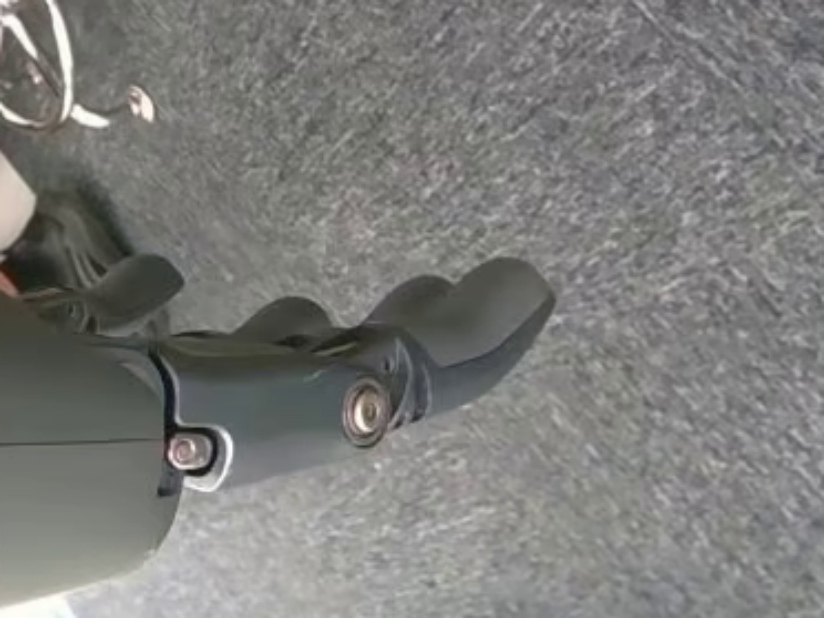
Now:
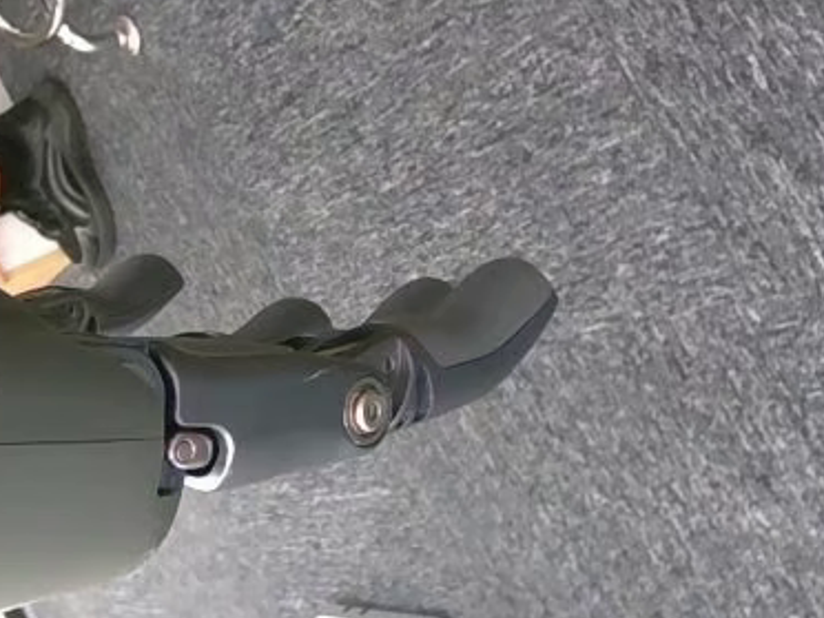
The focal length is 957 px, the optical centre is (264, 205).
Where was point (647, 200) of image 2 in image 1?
[698, 140]
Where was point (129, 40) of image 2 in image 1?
[142, 109]
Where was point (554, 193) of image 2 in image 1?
[600, 157]
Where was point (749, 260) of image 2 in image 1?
[818, 175]
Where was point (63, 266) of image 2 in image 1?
hidden
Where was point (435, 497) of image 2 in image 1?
[543, 503]
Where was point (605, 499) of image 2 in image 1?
[723, 463]
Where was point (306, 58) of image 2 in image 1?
[321, 82]
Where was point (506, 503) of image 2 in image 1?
[619, 493]
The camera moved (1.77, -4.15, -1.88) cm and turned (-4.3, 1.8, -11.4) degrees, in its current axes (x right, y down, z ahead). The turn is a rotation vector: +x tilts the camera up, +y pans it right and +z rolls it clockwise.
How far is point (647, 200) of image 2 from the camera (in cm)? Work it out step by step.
In image 1: (698, 140)
Lens distortion: small
With the camera's turn undone = (698, 140) rotated by (4.3, -1.8, 11.4) degrees = (676, 153)
Shift in y = 153 − 200 = -47 px
Pixels from centre = 153 − 205 = -52 px
Depth = (focal length × move down − pixels from centre × move ahead) ÷ shift = (957 × (-4.15) − (-52) × (-1.88)) ÷ (-47) = (-3971.55 − 97.76) ÷ (-47) = -4069.31 ÷ (-47) = 86.6 cm
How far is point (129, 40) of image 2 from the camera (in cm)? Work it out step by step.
In image 1: (142, 109)
Lens distortion: small
With the camera's turn undone = (142, 109) rotated by (4.3, -1.8, 11.4) degrees = (139, 10)
Shift in y = 10 − 40 = -30 px
Pixels from centre = 10 − 205 = -195 px
Depth = (focal length × move down − pixels from centre × move ahead) ÷ shift = (957 × (-4.15) − (-195) × (-1.88)) ÷ (-30) = (-3971.55 − 366.6) ÷ (-30) = -4338.15 ÷ (-30) = 144.6 cm
